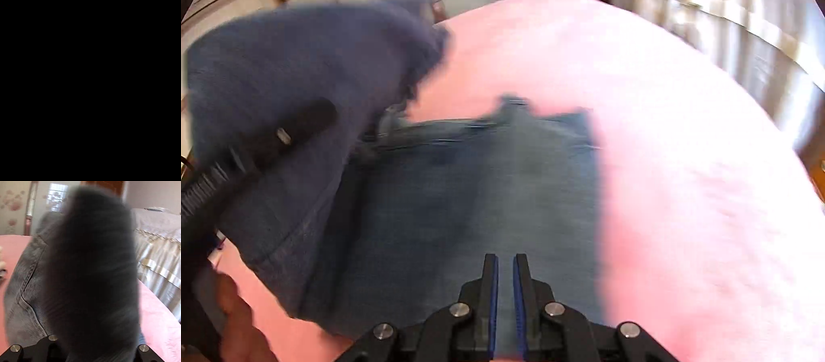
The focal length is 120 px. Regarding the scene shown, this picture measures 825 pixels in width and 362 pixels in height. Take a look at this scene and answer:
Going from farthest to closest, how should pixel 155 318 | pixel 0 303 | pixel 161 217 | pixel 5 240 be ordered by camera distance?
pixel 161 217 → pixel 5 240 → pixel 155 318 → pixel 0 303

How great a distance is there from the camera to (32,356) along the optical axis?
53 millimetres

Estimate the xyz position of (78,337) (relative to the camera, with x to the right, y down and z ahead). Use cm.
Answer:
(-0.6, 3.8, 6.5)

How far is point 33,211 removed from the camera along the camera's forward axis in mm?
1648

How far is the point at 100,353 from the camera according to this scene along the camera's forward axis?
5.9 centimetres

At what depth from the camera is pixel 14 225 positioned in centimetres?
162.3

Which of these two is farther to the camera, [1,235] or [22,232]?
[22,232]

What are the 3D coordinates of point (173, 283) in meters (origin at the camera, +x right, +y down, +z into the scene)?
(0.708, 0.085, 0.873)

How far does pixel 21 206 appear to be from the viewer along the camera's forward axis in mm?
1533

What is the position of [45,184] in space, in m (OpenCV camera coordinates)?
(-0.652, -1.400, 1.495)

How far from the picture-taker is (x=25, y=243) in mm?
896

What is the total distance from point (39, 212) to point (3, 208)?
61.6cm

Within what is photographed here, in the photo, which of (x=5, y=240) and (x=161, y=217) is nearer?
(x=5, y=240)

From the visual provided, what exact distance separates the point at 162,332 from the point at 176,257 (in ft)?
2.66

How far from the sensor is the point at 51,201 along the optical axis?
1.68 m

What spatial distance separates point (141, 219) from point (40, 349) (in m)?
1.78

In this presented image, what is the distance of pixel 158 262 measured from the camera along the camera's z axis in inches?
40.78

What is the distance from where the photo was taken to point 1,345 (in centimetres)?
18.2

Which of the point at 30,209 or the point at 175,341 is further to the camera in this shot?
the point at 30,209

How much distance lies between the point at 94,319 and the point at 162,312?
503 mm

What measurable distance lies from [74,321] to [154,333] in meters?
0.38

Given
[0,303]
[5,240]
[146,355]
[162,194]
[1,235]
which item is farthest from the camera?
[162,194]

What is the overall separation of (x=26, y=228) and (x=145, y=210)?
1846 mm
